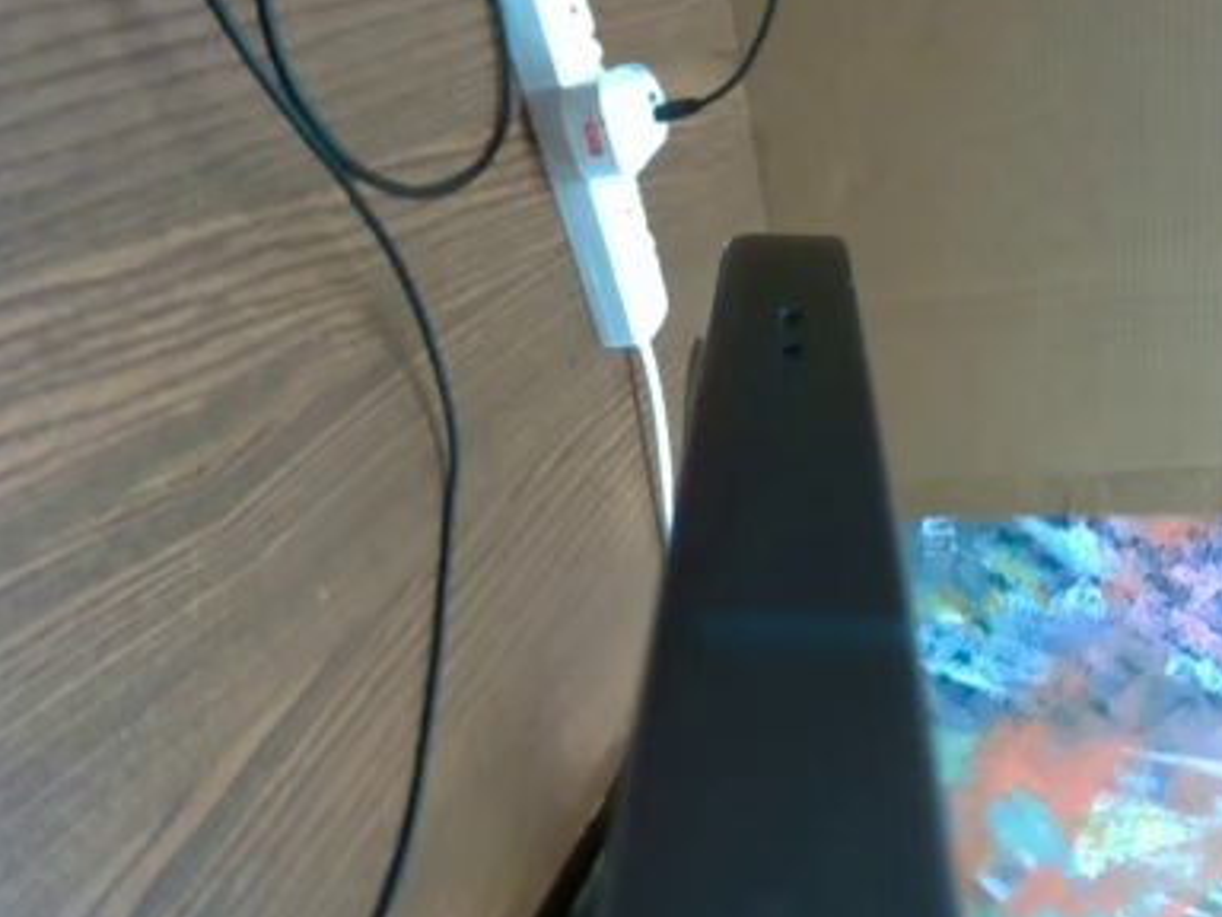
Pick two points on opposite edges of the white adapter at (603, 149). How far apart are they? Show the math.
Physical size: about 6.6 cm
Opposite edges: (548, 167), (666, 129)
Apparent size = sqrt((666 - 548)^2 + (167 - 129)^2) = 124 px
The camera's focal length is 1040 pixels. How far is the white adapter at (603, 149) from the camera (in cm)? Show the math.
Distance from the camera = focal length * physical size / apparent size = 1040 * 6.6 / 124 = 55.4 cm
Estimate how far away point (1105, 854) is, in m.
1.132
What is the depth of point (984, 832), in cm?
116.9
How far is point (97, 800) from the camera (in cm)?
31.1
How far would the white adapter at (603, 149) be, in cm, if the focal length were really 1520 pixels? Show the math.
Distance from the camera = focal length * physical size / apparent size = 1520 * 6.6 / 124 = 80.9 cm
